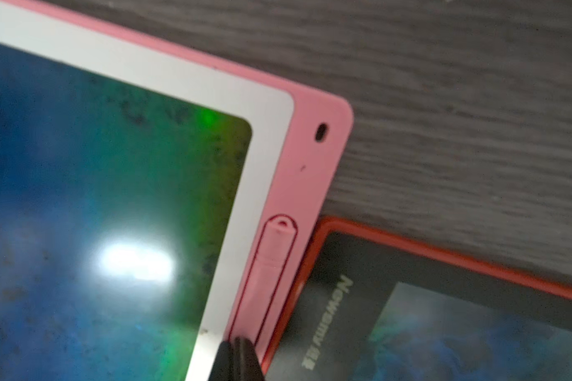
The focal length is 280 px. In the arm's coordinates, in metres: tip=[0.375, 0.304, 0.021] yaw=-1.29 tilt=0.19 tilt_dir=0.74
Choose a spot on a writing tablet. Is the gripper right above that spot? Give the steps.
Writing tablet: at (29, 223)
Spot straight below the gripper: (246, 351)
Error right in the image ≈ -0.064 m
Error up in the image ≈ 0.044 m
Image right, in the arm's axes = (cos(yaw), sin(yaw)) = (cos(-1.29), sin(-1.29)) = (0.277, -0.961)
Image up, in the arm's axes = (-sin(yaw), cos(yaw)) = (0.961, 0.277)
Move = error right × image right + error up × image up = -0.064 × (0.277, -0.961) + 0.044 × (0.961, 0.277) = (0.025, 0.074) m
Target = tip + move = (0.375, 0.304) + (0.025, 0.074) = (0.400, 0.378) m
Length of the move = √(0.025² + 0.074²) = 0.078 m
Lined up (within 0.02 m)? 0.078 ≥ 0.02, so no
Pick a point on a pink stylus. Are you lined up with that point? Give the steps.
Pink stylus: at (269, 271)
Spot straight below the gripper: (246, 351)
Error right in the image ≈ 0.006 m
Error up in the image ≈ 0.032 m
Image right, in the arm's axes = (cos(yaw), sin(yaw)) = (cos(-1.29), sin(-1.29)) = (0.277, -0.961)
Image up, in the arm's axes = (-sin(yaw), cos(yaw)) = (0.961, 0.277)
Move = error right × image right + error up × image up = 0.006 × (0.277, -0.961) + 0.032 × (0.961, 0.277) = (0.032, 0.003) m
Target = tip + move = (0.375, 0.304) + (0.032, 0.003) = (0.407, 0.307) m
Length of the move = √(0.032² + 0.003²) = 0.032 m
Lined up (within 0.02 m)? 0.032 ≥ 0.02, so no
